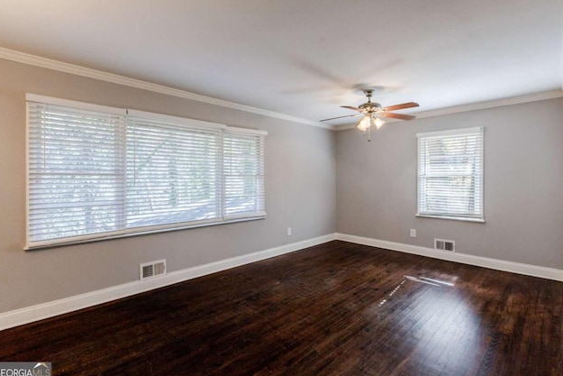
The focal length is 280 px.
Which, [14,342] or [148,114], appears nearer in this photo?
[14,342]

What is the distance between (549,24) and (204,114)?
3.67 m

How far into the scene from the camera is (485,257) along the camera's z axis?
4.36 m

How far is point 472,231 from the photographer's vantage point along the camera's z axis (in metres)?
4.47

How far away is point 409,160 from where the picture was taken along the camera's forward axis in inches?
202

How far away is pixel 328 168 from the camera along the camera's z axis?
19.9 ft

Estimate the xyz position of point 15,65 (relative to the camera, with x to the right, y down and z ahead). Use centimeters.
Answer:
(-250, -115, 264)

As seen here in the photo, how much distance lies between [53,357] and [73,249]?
111 centimetres

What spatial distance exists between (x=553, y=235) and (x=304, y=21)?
14.3 ft

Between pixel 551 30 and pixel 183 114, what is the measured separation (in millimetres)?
3807

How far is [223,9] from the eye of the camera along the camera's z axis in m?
1.97

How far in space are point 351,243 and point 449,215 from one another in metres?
1.90

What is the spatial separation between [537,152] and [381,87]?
244 cm

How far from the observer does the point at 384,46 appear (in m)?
2.50

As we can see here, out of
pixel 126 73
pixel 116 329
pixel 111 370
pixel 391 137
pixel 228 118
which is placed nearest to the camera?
pixel 111 370

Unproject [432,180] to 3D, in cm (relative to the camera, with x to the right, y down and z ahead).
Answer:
(264, -13, 489)

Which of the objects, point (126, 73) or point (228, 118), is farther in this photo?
point (228, 118)

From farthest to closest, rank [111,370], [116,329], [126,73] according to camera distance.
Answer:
1. [126,73]
2. [116,329]
3. [111,370]

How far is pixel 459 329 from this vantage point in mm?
2577

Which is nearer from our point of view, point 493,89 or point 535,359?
point 535,359

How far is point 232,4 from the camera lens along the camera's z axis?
6.26ft

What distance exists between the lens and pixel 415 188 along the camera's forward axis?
506 cm

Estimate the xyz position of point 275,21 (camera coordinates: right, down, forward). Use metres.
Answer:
(-0.05, -1.25, 2.11)
